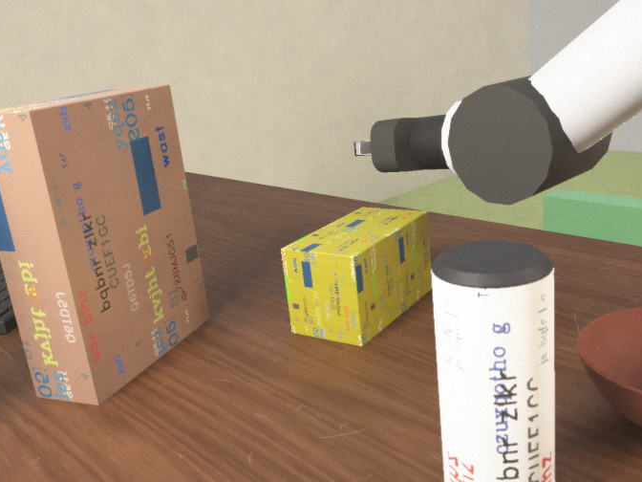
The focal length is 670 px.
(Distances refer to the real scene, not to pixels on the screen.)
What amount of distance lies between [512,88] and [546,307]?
29.5 cm

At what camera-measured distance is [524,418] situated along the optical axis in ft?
0.949

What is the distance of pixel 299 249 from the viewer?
0.529 meters

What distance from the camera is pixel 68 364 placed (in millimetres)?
476

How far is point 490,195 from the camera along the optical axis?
0.573 metres

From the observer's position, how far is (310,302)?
536 mm

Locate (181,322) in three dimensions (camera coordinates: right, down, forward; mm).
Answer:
(-118, 69, 566)

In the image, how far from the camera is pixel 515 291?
10.67 inches

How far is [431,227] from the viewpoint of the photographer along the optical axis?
80.1 cm

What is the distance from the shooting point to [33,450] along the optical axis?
1.421 feet

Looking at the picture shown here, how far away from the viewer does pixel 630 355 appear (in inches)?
16.74

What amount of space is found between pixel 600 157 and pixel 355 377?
0.311m

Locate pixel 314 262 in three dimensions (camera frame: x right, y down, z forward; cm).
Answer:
(-0.5, 1.7, 52.0)

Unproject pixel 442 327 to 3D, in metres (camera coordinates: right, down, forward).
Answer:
(0.054, 0.038, 0.294)

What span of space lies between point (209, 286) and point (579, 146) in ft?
1.241
